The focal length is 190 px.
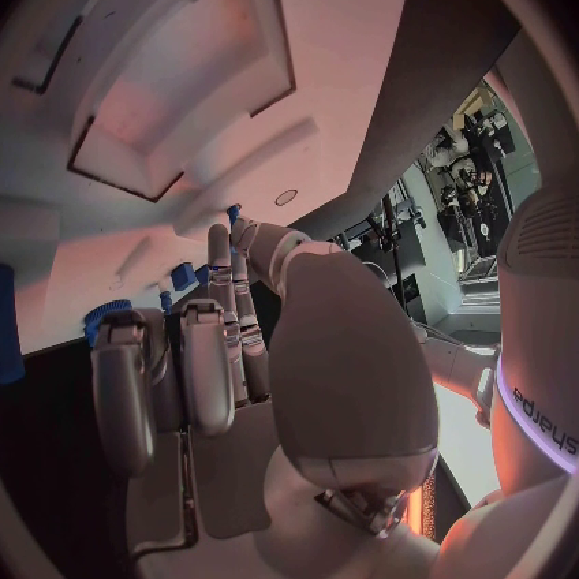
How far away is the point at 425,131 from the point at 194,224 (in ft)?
0.916

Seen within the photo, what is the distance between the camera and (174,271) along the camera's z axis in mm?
162

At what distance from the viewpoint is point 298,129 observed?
9.3 cm

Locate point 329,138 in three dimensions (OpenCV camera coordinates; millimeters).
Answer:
(30, -89, 117)

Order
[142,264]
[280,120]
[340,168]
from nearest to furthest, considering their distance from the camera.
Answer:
[280,120], [142,264], [340,168]

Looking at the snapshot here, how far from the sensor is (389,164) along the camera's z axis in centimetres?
23.6

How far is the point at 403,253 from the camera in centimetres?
132.7

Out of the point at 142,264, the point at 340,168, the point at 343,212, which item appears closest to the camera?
the point at 142,264

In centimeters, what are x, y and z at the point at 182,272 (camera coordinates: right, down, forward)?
(-10.4, -1.4, 16.0)

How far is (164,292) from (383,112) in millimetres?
266

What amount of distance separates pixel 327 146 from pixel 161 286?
7.93 inches

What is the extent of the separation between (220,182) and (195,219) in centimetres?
3.1

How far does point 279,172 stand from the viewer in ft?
0.388

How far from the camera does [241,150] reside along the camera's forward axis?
0.090m

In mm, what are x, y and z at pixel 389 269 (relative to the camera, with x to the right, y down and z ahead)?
(795, -127, 1334)

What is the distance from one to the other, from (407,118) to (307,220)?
0.644ft

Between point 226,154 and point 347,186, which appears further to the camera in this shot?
point 347,186

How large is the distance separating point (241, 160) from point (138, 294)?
0.174 meters

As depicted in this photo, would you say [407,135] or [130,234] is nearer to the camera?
[130,234]

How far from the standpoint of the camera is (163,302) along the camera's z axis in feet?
0.594

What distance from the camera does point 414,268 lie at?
1314mm

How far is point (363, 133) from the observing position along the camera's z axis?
0.417 ft

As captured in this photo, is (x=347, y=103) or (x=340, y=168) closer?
(x=347, y=103)
